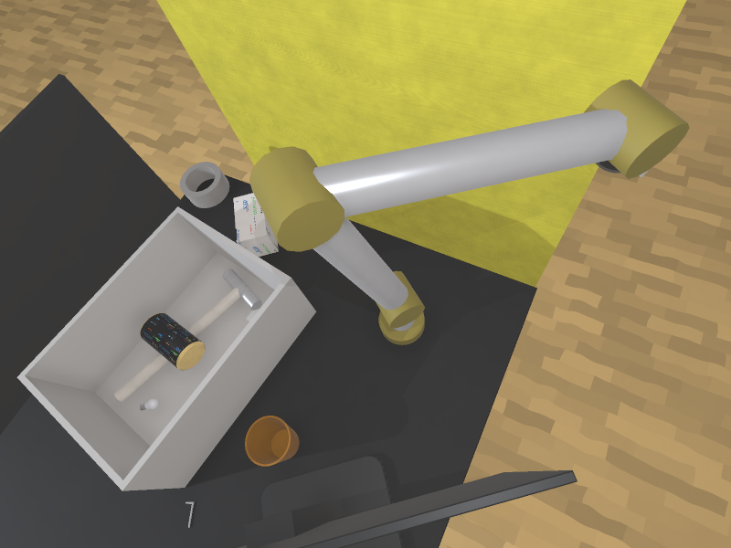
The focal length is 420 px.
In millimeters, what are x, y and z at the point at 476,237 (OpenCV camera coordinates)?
(277, -90, 1048)

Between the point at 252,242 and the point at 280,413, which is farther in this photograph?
the point at 252,242

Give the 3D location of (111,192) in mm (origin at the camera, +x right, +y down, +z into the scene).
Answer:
(-762, -246, 1262)

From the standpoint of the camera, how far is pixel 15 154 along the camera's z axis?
1.006m

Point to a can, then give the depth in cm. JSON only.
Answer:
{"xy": [172, 341], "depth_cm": 81.8}

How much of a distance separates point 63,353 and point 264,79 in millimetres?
664

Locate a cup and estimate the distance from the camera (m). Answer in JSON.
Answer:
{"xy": [270, 441], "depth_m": 0.769}

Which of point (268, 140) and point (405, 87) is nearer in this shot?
point (405, 87)

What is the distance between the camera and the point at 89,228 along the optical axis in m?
1.240

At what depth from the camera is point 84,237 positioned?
48.67 inches

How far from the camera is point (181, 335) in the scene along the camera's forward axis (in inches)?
32.61

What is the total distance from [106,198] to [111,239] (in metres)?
0.136

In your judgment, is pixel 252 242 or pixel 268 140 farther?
pixel 268 140

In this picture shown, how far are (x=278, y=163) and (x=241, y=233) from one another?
21.60 inches

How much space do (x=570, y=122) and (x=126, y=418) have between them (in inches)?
35.72

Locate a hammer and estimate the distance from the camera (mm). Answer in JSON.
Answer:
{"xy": [195, 330], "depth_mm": 869}

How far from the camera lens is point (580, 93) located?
0.589 metres

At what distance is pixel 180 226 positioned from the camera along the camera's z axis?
847mm

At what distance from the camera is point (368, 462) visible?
0.726 metres

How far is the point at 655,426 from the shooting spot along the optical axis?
127.5 cm
